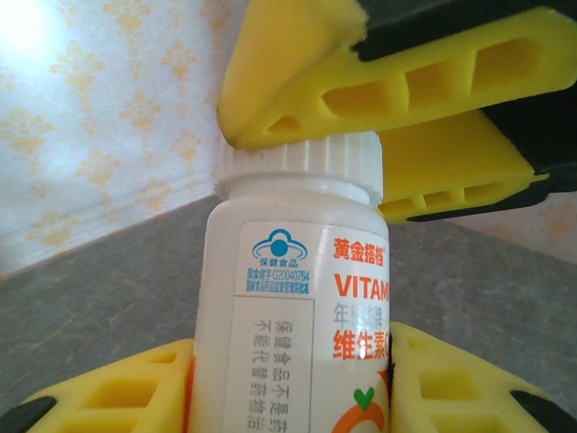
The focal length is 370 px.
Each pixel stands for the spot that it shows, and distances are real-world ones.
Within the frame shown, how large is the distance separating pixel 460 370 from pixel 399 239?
1.623 feet

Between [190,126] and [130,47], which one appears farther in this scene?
[190,126]

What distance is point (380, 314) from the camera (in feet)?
0.236

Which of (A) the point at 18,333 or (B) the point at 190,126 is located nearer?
(A) the point at 18,333

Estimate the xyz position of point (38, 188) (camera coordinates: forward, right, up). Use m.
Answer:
(0.430, -0.297, 0.033)

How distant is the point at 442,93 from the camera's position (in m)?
0.063

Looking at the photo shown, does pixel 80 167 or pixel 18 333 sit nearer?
pixel 18 333

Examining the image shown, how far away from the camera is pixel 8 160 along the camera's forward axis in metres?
0.398

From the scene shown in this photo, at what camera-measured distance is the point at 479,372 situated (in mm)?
65

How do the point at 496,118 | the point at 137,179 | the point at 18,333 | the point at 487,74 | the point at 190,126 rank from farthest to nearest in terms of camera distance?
the point at 190,126 → the point at 137,179 → the point at 18,333 → the point at 496,118 → the point at 487,74

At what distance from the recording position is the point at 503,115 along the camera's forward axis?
0.094 m

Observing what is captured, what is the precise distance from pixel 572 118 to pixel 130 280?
0.440 metres

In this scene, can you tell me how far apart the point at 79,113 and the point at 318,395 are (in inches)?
19.05

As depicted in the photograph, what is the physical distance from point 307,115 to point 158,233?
1.638ft

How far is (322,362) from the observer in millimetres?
63

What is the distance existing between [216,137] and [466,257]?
43.1 cm

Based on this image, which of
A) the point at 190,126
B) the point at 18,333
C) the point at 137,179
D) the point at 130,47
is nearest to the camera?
the point at 18,333

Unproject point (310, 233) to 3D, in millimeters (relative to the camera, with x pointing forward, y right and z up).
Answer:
(68, 4, -3)

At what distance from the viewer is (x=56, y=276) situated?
43.1 cm

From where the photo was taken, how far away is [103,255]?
0.474m

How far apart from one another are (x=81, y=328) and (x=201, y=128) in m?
0.349

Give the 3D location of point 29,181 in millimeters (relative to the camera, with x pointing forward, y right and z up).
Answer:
(420, -301, 41)

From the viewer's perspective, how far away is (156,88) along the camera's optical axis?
50.7 centimetres
